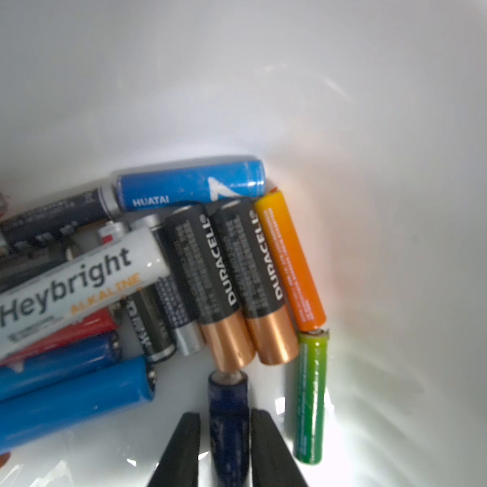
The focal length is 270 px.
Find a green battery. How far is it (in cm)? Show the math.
Position in the image: (313, 342)
Endpoints: (309, 464), (313, 331)
Apparent size = √((313 - 309)² + (464 - 331)²) = 133 px
True size ≈ 4.5 cm
Depth = focal length · true size / apparent size = 270 · 4.5 / 133 = 9.1 cm
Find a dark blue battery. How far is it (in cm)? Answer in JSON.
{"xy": [94, 352], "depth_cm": 8.2}
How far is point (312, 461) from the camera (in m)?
0.095
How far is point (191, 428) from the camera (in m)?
0.082
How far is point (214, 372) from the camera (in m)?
0.089
